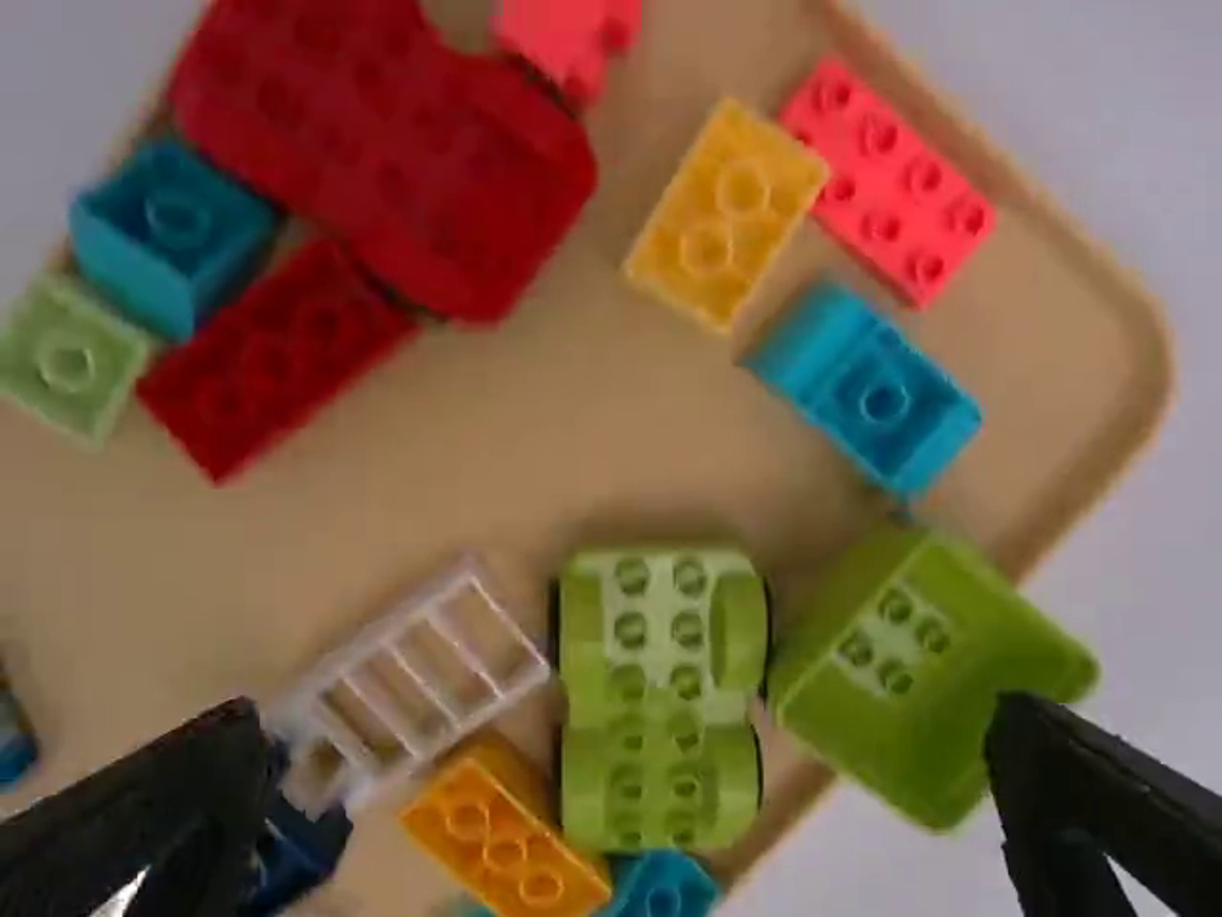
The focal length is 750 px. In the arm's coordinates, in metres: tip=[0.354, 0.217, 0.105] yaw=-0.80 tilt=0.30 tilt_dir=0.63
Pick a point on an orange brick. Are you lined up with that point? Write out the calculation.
Orange brick: at (499, 831)
Where the gripper would land: (611, 510)
Offset right in the image ~ -0.034 m
Offset up in the image ~ -0.092 m
Image right, in the arm's axes = (cos(yaw), sin(yaw)) = (cos(-0.80), sin(-0.80)) = (0.697, -0.717)
Image up, in the arm's axes = (-sin(yaw), cos(yaw)) = (0.717, 0.697)
Move = offset right * image right + offset up * image up = -0.034 * (0.697, -0.717) + (-0.092) * (0.717, 0.697) = (-0.090, -0.040) m
Target = tip + move = (0.354, 0.217) + (-0.090, -0.040) = (0.264, 0.177) m
Distance to move = sqrt((-0.090)**2 + (-0.040)**2) = 0.098 m
Lined up (within 0.02 m)? 0.098 >= 0.02, so no
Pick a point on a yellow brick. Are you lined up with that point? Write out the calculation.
Yellow brick: at (726, 213)
Where the gripper would land: (611, 510)
Offset right in the image ~ 0.029 m
Offset up in the image ~ 0.081 m
Image right, in the arm's axes = (cos(yaw), sin(yaw)) = (cos(-0.80), sin(-0.80)) = (0.697, -0.717)
Image up, in the arm's axes = (-sin(yaw), cos(yaw)) = (0.717, 0.697)
Move = offset right * image right + offset up * image up = 0.029 * (0.697, -0.717) + 0.081 * (0.717, 0.697) = (0.078, 0.036) m
Target = tip + move = (0.354, 0.217) + (0.078, 0.036) = (0.432, 0.253) m
Distance to move = sqrt(0.078**2 + 0.036**2) = 0.086 m
Lined up (within 0.02 m)? 0.086 >= 0.02, so no
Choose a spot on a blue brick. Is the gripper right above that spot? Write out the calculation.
Blue brick: at (871, 390)
Where the gripper would land: (611, 510)
Offset right in the image ~ 0.069 m
Offset up in the image ~ 0.036 m
Image right, in the arm's axes = (cos(yaw), sin(yaw)) = (cos(-0.80), sin(-0.80)) = (0.697, -0.717)
Image up, in the arm's axes = (-sin(yaw), cos(yaw)) = (0.717, 0.697)
Move = offset right * image right + offset up * image up = 0.069 * (0.697, -0.717) + 0.036 * (0.717, 0.697) = (0.074, -0.024) m
Target = tip + move = (0.354, 0.217) + (0.074, -0.024) = (0.428, 0.193) m
Distance to move = sqrt(0.074**2 + (-0.024)**2) = 0.078 m
Lined up (within 0.02 m)? 0.078 >= 0.02, so no
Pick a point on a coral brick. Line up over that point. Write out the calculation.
Coral brick: at (890, 182)
Where the gripper would land: (611, 510)
Offset right in the image ~ 0.075 m
Offset up in the image ~ 0.092 m
Image right, in the arm's axes = (cos(yaw), sin(yaw)) = (cos(-0.80), sin(-0.80)) = (0.697, -0.717)
Image up, in the arm's axes = (-sin(yaw), cos(yaw)) = (0.717, 0.697)
Move = offset right * image right + offset up * image up = 0.075 * (0.697, -0.717) + 0.092 * (0.717, 0.697) = (0.118, 0.010) m
Target = tip + move = (0.354, 0.217) + (0.118, 0.010) = (0.472, 0.227) m
Distance to move = sqrt(0.118**2 + 0.010**2) = 0.118 m
Lined up already (within 0.02 m)? 0.118 >= 0.02, so no
